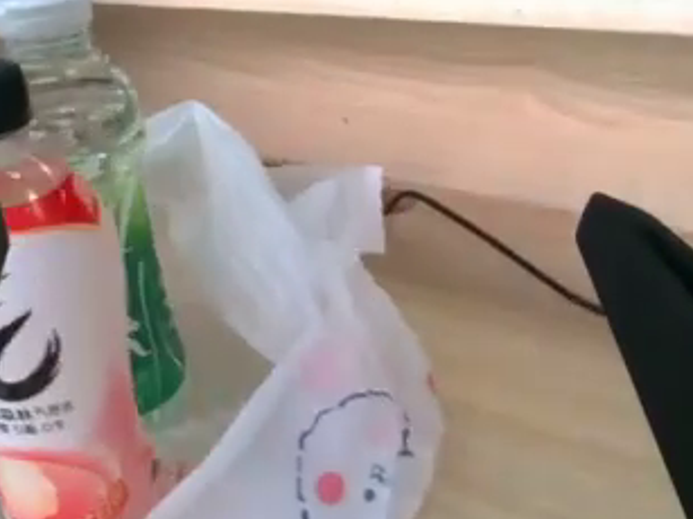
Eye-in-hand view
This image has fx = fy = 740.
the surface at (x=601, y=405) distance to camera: 38 cm.
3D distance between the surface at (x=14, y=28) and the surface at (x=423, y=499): 24 cm.
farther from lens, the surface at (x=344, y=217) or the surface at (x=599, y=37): The surface at (x=599, y=37).
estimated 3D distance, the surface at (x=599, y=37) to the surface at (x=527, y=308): 18 cm.
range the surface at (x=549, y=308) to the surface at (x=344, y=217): 15 cm.
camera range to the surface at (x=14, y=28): 26 cm.
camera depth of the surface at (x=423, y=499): 30 cm.
